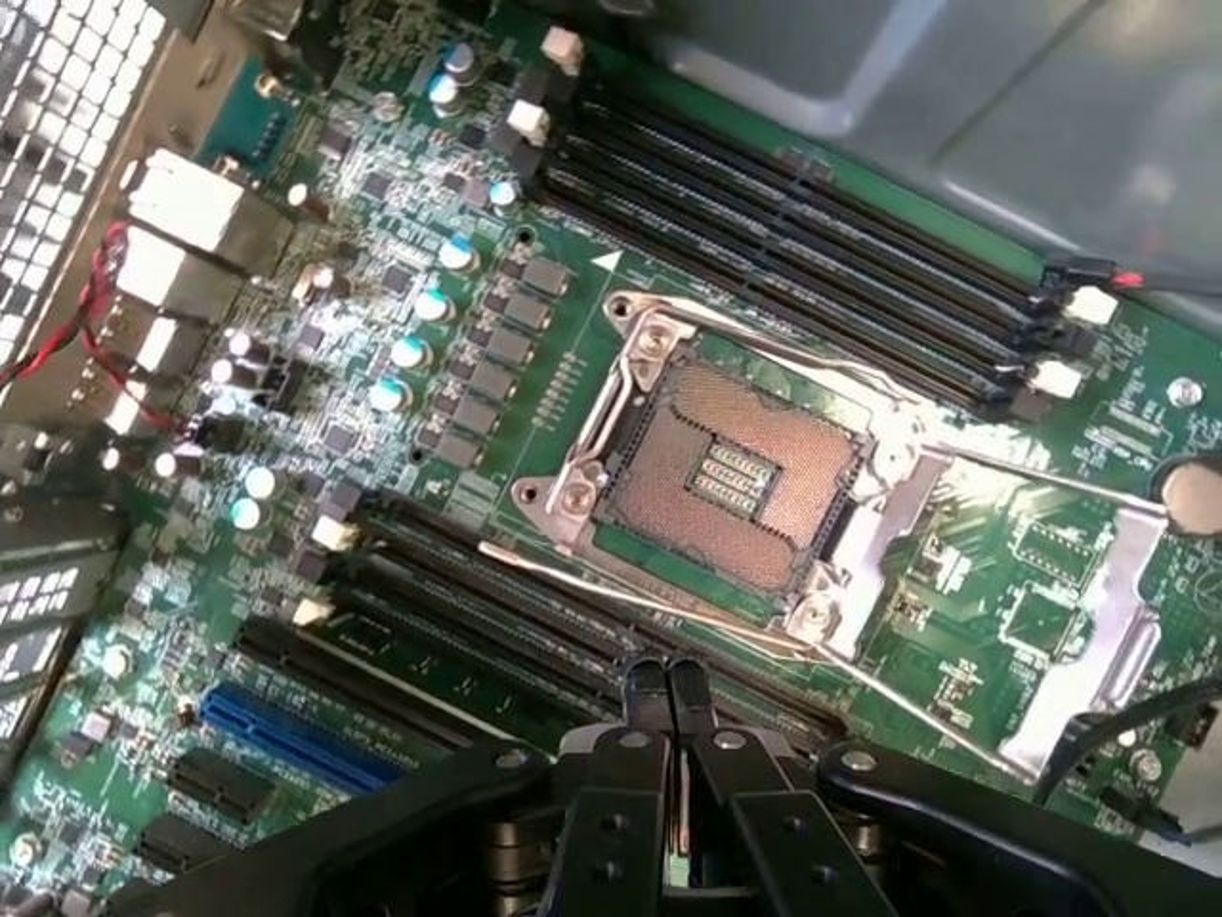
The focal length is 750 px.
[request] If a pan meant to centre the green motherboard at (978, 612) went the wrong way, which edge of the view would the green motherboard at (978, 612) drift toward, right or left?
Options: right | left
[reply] right
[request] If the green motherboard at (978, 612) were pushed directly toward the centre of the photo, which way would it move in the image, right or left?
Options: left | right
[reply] left
